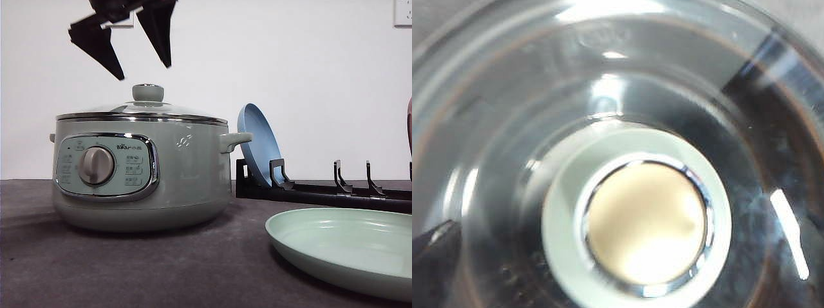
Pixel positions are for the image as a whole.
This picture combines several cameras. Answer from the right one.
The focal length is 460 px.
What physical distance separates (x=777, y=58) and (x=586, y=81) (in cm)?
11.2

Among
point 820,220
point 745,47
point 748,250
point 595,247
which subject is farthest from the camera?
point 748,250

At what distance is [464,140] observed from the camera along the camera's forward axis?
0.793 feet

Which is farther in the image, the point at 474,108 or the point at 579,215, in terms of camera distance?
the point at 474,108

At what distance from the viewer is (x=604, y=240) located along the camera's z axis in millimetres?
149

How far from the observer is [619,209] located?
0.493 feet

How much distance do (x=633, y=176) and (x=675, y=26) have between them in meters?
0.112

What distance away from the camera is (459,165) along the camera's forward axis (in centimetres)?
24.4

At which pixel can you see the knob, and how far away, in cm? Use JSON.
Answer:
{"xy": [640, 220], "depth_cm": 15.0}

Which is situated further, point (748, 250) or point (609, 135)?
point (748, 250)

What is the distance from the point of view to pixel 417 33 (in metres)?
0.354

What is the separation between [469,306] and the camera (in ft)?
0.363

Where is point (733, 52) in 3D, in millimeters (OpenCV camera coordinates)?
(61, -53, 236)

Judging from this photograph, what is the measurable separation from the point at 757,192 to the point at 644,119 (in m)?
0.088

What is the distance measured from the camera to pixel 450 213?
9.55 inches

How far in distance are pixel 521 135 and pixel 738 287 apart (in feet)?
0.539

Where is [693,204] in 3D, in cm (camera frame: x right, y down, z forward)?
(2.5, 1.6, 15.1)

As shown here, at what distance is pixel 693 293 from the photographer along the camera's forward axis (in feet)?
0.563
